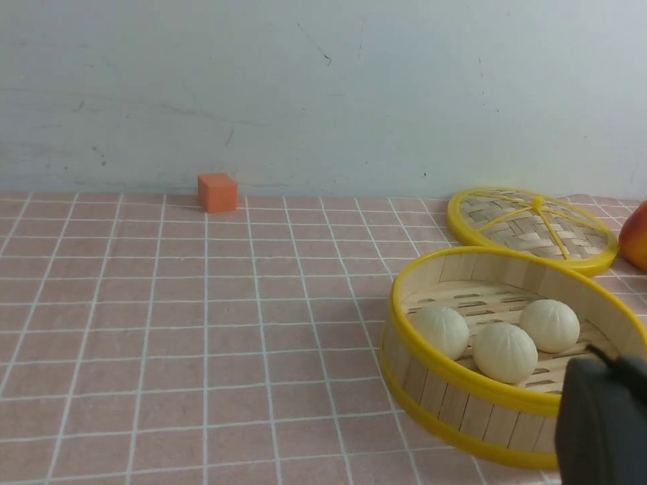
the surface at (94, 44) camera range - 668 millimeters
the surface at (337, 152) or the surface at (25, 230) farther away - the surface at (337, 152)
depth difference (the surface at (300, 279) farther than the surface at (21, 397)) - 187 millimeters
